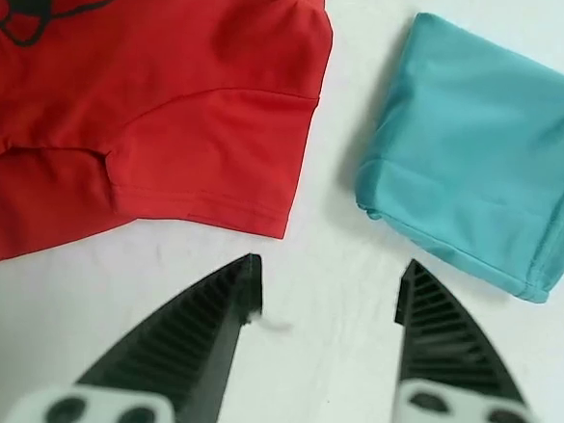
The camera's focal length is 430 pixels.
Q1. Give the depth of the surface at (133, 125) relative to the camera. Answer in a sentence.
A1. The surface at (133, 125) appears at a camera distance of 25.9 centimeters.

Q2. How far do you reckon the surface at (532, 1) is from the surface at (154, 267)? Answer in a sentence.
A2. The estimated distance from the surface at (154, 267) to the surface at (532, 1) is 30.3 centimeters.

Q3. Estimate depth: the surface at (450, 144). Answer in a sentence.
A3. Seen from the camera, the surface at (450, 144) lies at a depth of 26.2 centimeters.

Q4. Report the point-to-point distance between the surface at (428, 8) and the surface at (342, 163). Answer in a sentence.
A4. The 3D distance between the surface at (428, 8) and the surface at (342, 163) comes to 11.5 centimeters.

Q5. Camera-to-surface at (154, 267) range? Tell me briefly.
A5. The surface at (154, 267) is at a depth of 27.2 centimeters.

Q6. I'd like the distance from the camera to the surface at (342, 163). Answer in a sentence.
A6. Relative to the camera, the surface at (342, 163) sits at a depth of 28.0 centimeters.

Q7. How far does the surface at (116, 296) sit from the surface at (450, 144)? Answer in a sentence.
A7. The 3D distance between the surface at (450, 144) and the surface at (116, 296) comes to 22.4 centimeters.

